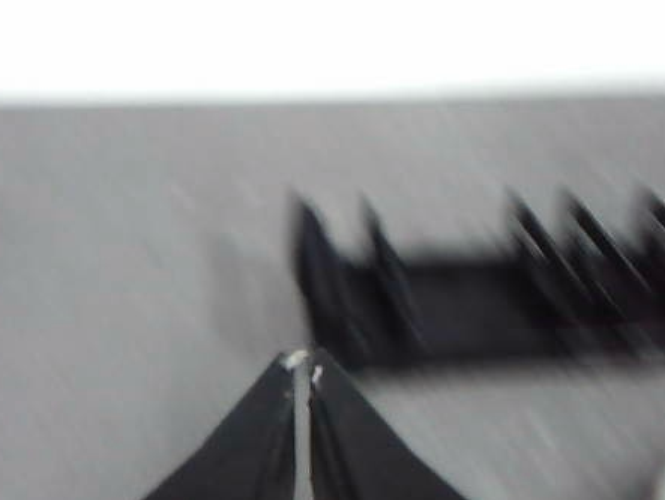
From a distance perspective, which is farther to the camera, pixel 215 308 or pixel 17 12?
pixel 17 12

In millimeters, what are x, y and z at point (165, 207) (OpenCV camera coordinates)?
(-158, -40, 640)

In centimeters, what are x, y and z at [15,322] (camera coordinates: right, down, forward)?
(-24.0, 5.4, 51.2)

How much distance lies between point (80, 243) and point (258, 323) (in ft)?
0.60

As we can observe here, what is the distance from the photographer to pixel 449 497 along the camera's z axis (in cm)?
8.0

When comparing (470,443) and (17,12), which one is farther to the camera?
(17,12)

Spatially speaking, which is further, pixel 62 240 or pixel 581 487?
pixel 62 240

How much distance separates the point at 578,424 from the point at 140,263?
362 mm

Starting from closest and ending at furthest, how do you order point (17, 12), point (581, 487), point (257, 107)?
point (581, 487)
point (17, 12)
point (257, 107)

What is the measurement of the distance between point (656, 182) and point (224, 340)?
1.688 ft

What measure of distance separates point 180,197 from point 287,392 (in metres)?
0.57

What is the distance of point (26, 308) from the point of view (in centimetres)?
52.4

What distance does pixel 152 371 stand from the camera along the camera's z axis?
0.49 metres

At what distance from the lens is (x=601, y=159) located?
78.3cm

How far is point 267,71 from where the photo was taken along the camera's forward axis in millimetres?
801

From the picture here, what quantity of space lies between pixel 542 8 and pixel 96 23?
521 millimetres

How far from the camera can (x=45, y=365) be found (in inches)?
19.01

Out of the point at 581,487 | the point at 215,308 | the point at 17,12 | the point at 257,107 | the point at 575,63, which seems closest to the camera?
the point at 581,487

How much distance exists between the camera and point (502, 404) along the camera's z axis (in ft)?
1.64

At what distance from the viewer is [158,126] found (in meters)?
0.75

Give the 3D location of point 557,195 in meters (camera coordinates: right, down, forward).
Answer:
(0.233, -0.057, 0.717)

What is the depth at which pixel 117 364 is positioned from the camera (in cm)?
49.1

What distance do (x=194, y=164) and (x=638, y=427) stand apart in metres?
0.46
